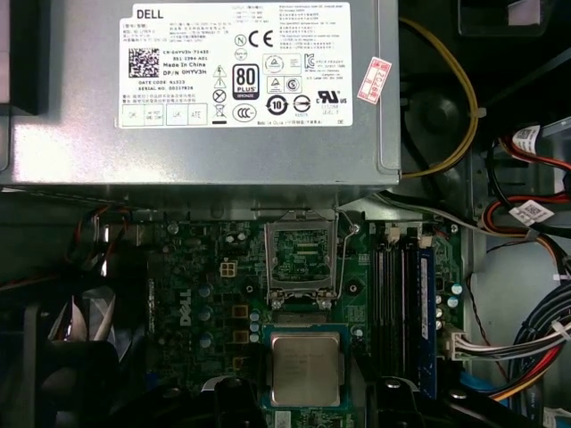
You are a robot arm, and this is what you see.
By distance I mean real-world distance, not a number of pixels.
> Compute the norm of the vector from pixel (x=61, y=44) to pixel (x=48, y=398).
13.2cm
> Which is at a greater distance from the camera, pixel (x=331, y=169) or pixel (x=12, y=250)?
Pixel (x=12, y=250)
> is pixel (x=48, y=398) closer than 6cm to the camera
No
